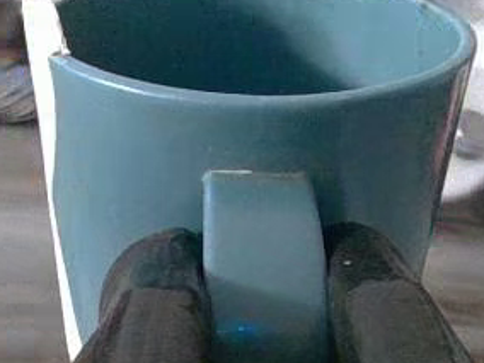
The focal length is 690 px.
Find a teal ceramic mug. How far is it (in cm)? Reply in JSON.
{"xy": [249, 109], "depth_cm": 8.7}
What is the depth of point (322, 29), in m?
0.158
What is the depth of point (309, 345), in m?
0.075
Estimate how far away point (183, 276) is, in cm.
7.9
